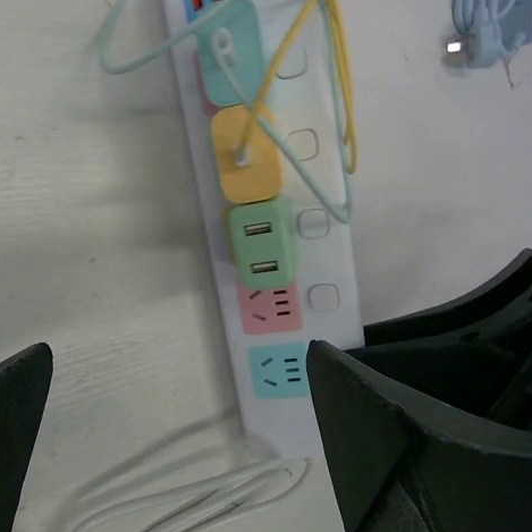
What is the remaining forward travel for the fingers to reach the long white plastic power strip at (279, 419)?
=> 1.4 in.
What's the left-right separation from the fingertips to the long white plastic power strip at (279, 419)?
=> 2.1 in right.
